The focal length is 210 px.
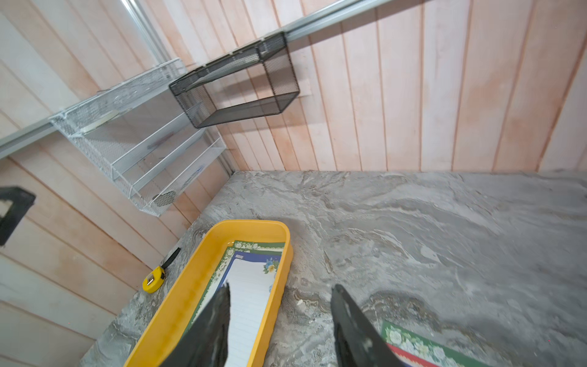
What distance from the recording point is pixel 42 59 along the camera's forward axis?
0.493 meters

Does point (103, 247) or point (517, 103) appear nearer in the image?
point (517, 103)

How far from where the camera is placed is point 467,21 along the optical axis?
35.1cm

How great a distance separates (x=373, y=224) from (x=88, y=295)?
0.753 metres

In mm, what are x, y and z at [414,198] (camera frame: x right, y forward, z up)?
(301, 467, -39)

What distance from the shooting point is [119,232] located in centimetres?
60.1

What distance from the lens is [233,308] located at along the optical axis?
439mm

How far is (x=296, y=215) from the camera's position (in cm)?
57.4

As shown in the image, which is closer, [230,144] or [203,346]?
[203,346]

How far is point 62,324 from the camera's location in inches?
20.11

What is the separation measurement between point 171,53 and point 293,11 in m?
0.422

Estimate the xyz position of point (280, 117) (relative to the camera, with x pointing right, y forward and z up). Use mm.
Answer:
(-4, 661, 189)

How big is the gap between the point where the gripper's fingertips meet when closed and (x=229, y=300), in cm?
2.5

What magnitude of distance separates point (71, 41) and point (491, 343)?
1017 millimetres

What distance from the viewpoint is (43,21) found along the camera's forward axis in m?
0.493

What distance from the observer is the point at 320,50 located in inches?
19.34

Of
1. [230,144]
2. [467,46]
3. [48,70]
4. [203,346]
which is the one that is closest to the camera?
[203,346]

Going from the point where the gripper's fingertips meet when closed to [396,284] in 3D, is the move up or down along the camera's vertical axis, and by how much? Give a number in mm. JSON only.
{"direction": "down", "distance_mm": 119}

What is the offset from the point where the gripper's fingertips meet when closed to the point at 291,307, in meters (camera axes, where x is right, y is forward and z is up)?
(0.017, 0.306, -0.180)

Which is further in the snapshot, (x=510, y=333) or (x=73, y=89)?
(x=73, y=89)

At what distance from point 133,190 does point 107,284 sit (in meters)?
0.266

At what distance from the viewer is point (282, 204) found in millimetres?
635

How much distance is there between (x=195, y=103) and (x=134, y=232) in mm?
421

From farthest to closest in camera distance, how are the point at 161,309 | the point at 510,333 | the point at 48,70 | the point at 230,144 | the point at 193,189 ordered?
1. the point at 230,144
2. the point at 193,189
3. the point at 48,70
4. the point at 161,309
5. the point at 510,333

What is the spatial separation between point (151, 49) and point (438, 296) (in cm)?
94.7

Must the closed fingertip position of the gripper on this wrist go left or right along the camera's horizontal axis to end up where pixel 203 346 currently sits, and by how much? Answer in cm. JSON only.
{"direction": "left", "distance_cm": 2.5}

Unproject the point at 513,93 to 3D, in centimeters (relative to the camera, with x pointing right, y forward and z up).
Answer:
(42.2, 37.3, 14.7)
